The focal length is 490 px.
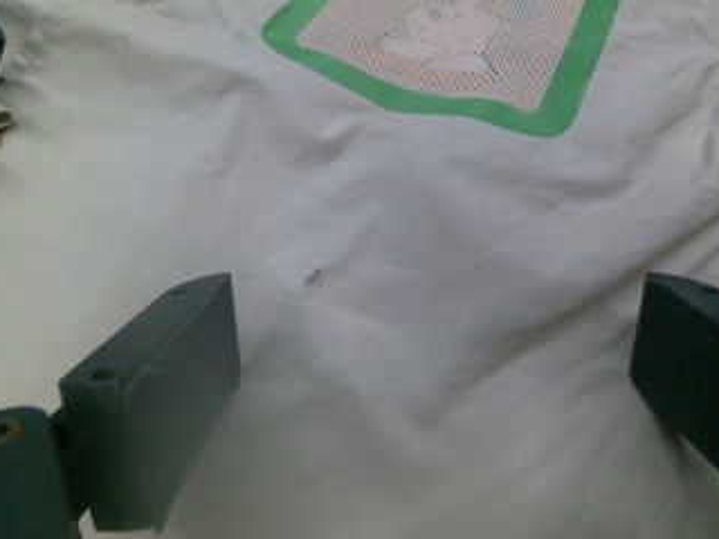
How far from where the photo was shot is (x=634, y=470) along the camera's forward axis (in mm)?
79

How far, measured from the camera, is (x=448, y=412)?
87mm

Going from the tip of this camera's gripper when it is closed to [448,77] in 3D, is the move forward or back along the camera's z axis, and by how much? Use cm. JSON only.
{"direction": "forward", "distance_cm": 3.3}

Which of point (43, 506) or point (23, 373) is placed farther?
point (23, 373)

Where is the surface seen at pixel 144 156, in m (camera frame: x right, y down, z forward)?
(-0.056, -0.030, 0.132)

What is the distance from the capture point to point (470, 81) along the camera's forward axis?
0.468 feet

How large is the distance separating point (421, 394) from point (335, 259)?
0.032m

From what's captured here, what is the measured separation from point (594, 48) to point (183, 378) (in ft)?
0.488

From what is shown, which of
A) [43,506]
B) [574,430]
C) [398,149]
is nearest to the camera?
[43,506]

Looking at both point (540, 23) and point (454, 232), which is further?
point (540, 23)

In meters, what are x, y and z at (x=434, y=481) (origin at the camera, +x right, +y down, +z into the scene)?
(0.013, 0.036, 0.081)

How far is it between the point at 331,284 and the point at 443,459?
3.9 cm

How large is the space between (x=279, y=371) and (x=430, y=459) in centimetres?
3.2

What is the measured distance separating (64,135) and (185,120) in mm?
33

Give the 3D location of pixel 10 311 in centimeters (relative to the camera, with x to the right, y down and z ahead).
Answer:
(-7.8, 0.9, 11.4)

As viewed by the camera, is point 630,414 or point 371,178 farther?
point 371,178

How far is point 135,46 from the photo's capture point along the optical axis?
15.3 centimetres

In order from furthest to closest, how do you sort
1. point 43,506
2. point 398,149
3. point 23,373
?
point 398,149
point 23,373
point 43,506

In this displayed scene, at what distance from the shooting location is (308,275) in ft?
0.346

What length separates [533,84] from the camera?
14.0cm

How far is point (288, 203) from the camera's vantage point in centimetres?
12.3

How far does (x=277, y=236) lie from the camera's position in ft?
0.388

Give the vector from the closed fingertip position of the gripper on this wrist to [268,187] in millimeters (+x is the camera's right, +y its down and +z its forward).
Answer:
(-39, -27, 14)

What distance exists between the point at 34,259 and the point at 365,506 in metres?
0.096

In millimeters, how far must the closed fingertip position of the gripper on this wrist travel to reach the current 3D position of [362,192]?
32

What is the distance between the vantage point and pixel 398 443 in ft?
0.276

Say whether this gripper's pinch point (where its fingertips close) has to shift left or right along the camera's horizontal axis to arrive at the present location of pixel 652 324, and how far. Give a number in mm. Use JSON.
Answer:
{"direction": "right", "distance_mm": 35}
